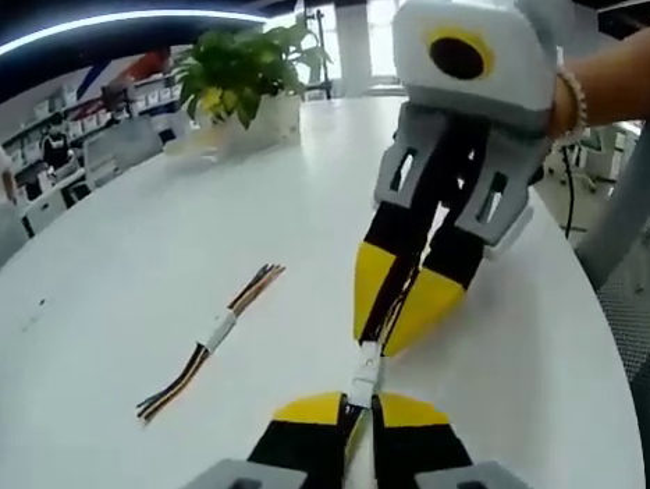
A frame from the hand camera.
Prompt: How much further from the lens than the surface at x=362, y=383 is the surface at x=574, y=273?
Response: Just about 52mm.

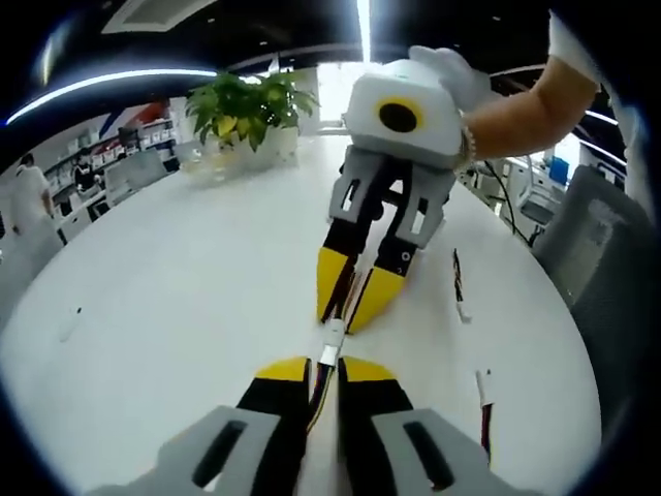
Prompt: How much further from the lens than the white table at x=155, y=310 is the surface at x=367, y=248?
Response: Just about 75mm.

